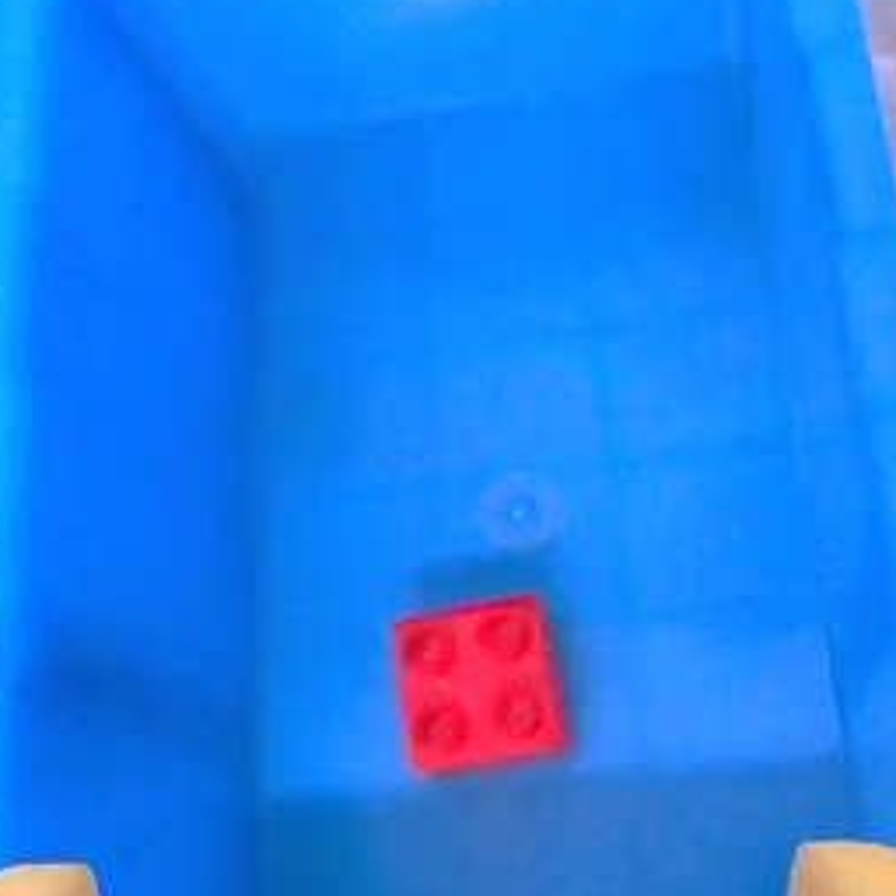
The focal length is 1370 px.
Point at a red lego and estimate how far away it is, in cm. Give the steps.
Position in the image: (477, 680)
Edges: (463, 603), (493, 768)
Apparent span = √((493 − 463)² + (768 − 603)²) = 168 px
Real span ≈ 3.4 cm
Distance from the camera = focal length × real span / apparent span = 1370 × 3.4 / 168 = 27.7 cm
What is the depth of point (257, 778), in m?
0.30
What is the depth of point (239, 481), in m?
0.32
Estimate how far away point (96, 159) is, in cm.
26.3
